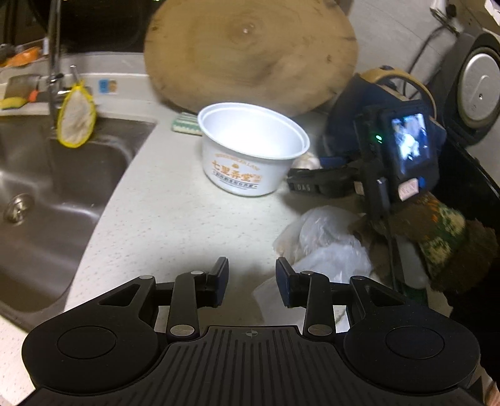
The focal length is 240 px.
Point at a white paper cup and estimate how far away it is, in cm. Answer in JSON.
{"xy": [264, 137], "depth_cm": 34.3}
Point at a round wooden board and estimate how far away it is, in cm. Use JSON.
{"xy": [285, 56], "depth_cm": 35.0}
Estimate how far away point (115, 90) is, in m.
0.419
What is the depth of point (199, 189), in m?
0.299
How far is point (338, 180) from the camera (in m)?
0.210
